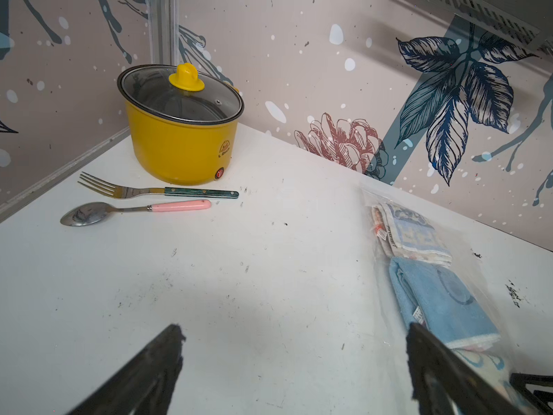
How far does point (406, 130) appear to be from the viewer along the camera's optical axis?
55.1 cm

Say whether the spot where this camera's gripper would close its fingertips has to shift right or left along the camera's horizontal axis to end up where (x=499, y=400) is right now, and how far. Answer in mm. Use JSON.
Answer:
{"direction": "right", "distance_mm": 51}

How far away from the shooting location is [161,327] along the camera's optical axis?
0.870 feet

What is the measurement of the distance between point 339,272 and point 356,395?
0.494ft

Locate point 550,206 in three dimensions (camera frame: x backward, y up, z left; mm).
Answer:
(-579, 2, -744)

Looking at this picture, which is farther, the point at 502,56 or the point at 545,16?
the point at 502,56

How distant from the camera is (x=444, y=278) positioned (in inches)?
15.00

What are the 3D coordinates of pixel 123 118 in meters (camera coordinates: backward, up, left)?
(-0.517, 0.178, 0.323)

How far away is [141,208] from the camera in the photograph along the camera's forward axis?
350mm

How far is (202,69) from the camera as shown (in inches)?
22.25

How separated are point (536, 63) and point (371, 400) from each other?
0.645 m

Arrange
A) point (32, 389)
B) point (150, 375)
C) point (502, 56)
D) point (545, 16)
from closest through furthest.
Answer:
point (150, 375)
point (32, 389)
point (545, 16)
point (502, 56)

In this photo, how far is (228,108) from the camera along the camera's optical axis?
0.362 meters

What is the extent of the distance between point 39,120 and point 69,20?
0.143m

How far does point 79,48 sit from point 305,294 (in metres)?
0.495

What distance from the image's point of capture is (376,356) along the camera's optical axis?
0.302 metres

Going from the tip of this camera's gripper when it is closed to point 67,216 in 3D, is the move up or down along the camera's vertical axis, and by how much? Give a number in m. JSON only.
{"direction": "up", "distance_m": 0.038}

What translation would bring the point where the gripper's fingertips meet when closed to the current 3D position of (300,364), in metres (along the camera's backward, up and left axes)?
(-0.178, -0.123, -0.022)

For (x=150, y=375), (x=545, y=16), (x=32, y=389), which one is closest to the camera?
(x=150, y=375)

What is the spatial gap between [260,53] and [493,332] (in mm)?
646

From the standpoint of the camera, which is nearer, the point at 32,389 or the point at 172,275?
the point at 32,389

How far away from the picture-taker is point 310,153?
1.961 ft

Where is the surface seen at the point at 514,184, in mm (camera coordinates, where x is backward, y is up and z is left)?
(-569, 56, -627)

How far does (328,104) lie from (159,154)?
393 millimetres

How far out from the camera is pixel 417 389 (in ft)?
0.279

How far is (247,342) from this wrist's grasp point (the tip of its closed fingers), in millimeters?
208
